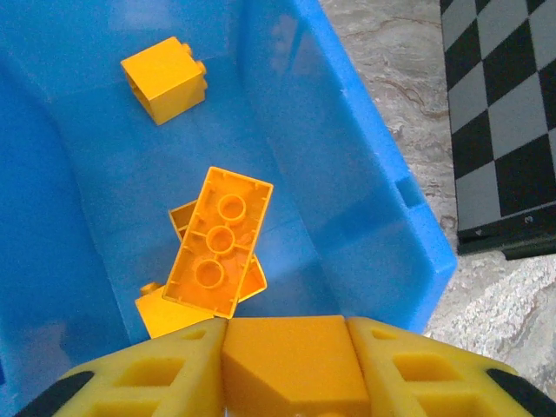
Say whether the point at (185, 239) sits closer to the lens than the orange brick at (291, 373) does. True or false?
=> false
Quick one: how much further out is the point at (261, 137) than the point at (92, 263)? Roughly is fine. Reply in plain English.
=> It's 5 centimeters farther away.
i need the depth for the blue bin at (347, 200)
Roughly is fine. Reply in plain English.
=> Approximately 16 centimeters.
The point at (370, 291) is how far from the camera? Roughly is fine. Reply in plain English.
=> Roughly 17 centimeters from the viewpoint.
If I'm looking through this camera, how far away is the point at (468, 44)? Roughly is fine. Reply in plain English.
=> It's roughly 26 centimeters from the lens.
